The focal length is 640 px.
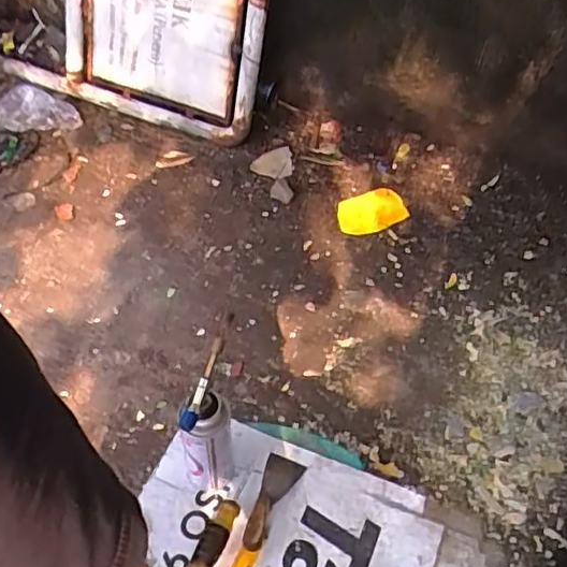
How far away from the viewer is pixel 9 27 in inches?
90.16

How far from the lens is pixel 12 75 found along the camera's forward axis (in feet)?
6.934

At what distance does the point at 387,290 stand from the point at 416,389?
287 millimetres

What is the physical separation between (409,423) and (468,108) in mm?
950

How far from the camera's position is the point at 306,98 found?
7.101 ft

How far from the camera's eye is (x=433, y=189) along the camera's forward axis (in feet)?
6.116

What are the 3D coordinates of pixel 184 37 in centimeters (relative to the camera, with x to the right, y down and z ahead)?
(-29.2, -72.6, 187.9)

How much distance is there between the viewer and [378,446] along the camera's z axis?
139.7cm

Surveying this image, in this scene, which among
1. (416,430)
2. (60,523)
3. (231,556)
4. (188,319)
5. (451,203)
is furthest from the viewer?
(451,203)

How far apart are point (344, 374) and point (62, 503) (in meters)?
1.246

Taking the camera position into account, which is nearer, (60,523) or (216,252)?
(60,523)

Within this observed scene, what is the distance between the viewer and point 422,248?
5.699 ft

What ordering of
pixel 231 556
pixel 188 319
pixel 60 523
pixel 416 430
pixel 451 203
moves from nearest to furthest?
pixel 60 523 < pixel 231 556 < pixel 416 430 < pixel 188 319 < pixel 451 203

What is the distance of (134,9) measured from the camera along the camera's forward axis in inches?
74.12

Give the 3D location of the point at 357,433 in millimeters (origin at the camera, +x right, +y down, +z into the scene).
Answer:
(162, 329, 1424)

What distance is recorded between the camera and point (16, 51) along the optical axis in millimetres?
2258

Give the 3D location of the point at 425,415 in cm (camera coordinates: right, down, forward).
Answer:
(31.6, 29.2, 144.1)

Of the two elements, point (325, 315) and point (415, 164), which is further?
point (415, 164)

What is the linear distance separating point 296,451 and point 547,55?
4.201 feet

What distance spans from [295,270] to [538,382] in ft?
2.098

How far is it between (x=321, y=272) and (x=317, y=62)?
761 mm

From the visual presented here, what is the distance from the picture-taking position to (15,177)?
1846 millimetres

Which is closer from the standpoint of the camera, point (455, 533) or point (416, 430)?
point (455, 533)
